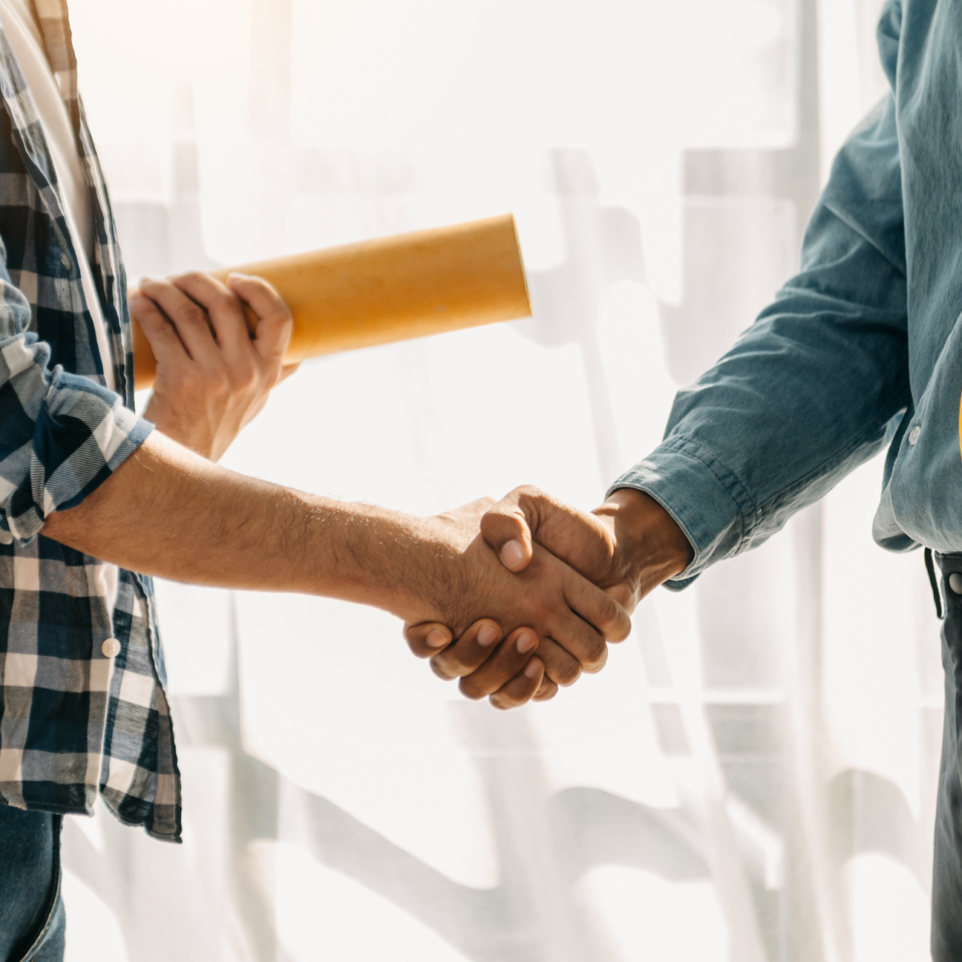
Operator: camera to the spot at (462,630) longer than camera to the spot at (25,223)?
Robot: yes
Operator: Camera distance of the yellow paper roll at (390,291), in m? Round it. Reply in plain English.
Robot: Close to 1.2 m.
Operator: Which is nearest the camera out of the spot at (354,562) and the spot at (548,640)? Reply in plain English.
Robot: That's the spot at (354,562).
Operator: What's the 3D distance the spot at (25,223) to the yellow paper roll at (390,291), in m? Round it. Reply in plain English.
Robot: It's about 0.3 m.
